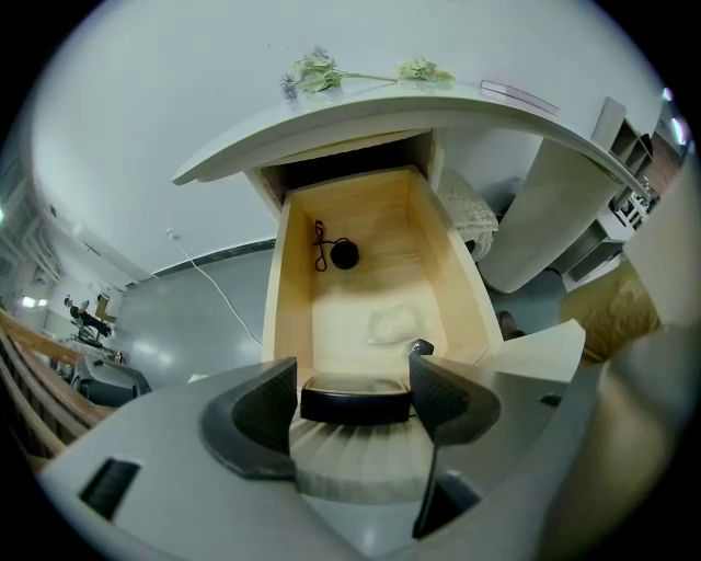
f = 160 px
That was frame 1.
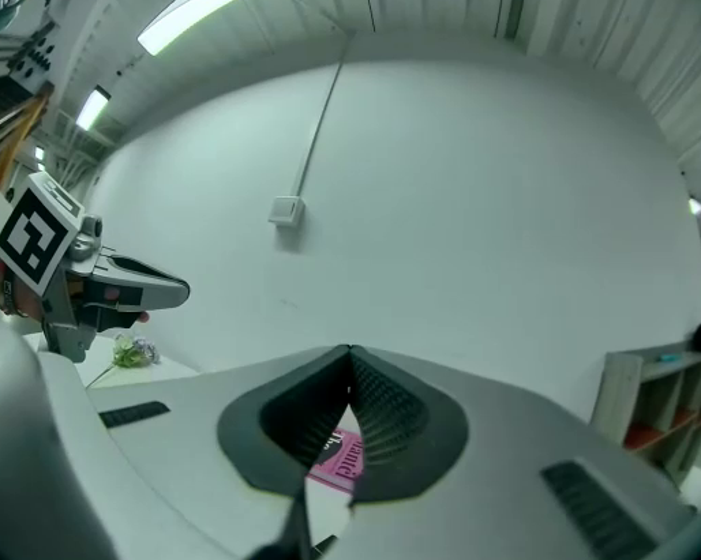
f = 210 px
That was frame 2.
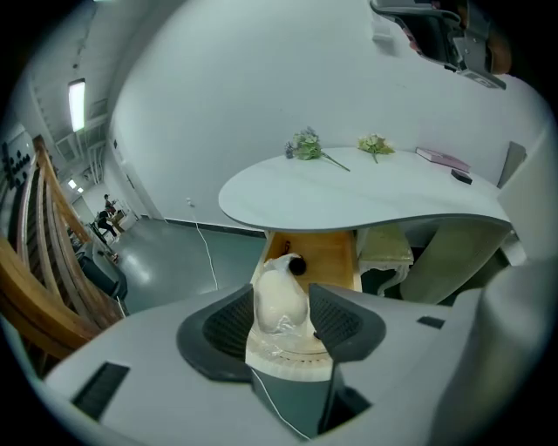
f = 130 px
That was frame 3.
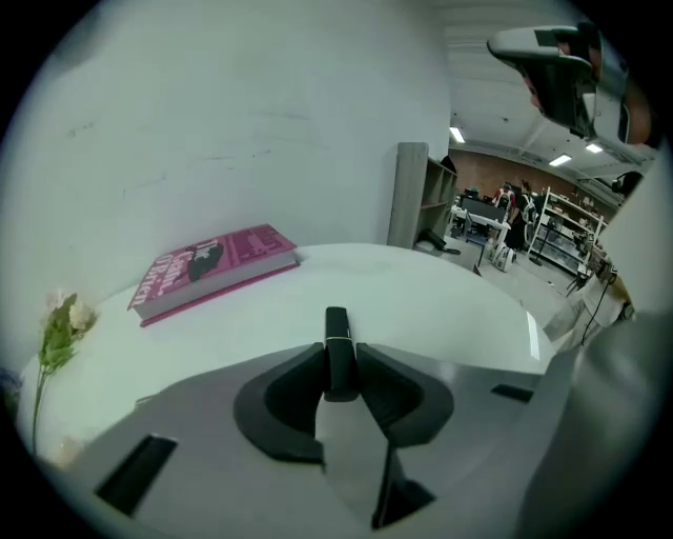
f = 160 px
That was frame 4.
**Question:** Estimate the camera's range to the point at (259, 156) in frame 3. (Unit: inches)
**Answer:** 29.2 inches

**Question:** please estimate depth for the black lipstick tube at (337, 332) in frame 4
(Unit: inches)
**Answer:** 4.9 inches

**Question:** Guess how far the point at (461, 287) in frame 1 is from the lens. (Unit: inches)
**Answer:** 6.1 inches

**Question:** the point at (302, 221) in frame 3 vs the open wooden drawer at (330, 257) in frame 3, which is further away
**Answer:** the open wooden drawer at (330, 257) in frame 3

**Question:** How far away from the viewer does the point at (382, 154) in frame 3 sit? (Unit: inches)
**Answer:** 15.7 inches

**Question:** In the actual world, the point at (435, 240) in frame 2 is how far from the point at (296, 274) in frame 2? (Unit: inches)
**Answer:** 15.0 inches

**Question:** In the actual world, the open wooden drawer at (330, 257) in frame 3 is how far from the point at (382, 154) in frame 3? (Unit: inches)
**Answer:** 17.5 inches

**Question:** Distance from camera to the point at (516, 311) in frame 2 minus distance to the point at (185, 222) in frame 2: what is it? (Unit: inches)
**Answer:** -11.4 inches

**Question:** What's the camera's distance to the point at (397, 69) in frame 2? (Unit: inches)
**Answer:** 22.6 inches

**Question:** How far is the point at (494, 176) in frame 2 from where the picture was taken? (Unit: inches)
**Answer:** 18.2 inches

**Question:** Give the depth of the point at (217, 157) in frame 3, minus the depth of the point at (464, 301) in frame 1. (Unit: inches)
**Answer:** 26.6 inches

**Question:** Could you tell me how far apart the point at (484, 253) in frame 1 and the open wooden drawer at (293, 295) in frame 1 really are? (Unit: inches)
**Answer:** 25.8 inches

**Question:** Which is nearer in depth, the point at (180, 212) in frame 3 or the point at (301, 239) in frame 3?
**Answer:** the point at (301, 239) in frame 3

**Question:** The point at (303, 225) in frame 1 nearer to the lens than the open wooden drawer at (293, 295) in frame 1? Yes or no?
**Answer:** no

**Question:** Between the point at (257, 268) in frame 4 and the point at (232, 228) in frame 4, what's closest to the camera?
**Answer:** the point at (257, 268) in frame 4

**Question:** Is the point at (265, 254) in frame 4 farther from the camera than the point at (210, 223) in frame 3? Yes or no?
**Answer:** no

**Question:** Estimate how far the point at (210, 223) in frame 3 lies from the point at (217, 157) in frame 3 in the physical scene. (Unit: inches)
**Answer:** 32.5 inches

